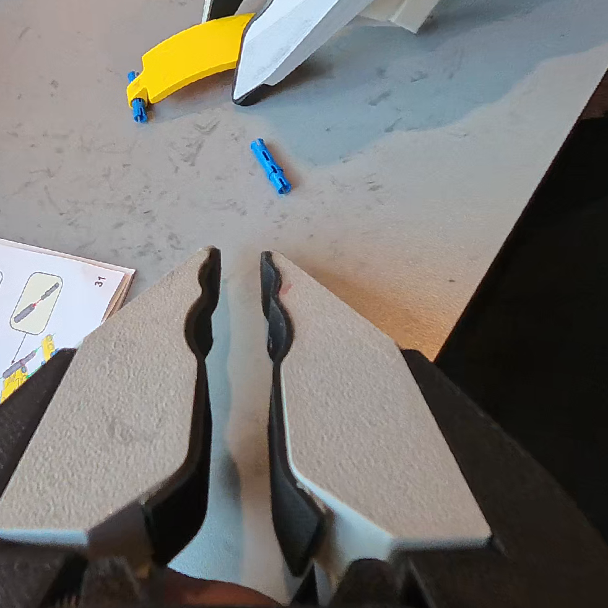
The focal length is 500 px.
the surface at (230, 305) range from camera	15.9 cm
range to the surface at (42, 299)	16.5 cm
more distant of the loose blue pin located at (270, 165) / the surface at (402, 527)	the loose blue pin located at (270, 165)
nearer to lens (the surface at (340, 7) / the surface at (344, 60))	the surface at (340, 7)
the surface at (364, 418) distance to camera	8.2 cm
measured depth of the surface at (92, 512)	6.3 cm
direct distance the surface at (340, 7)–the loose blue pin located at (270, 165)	5.1 cm
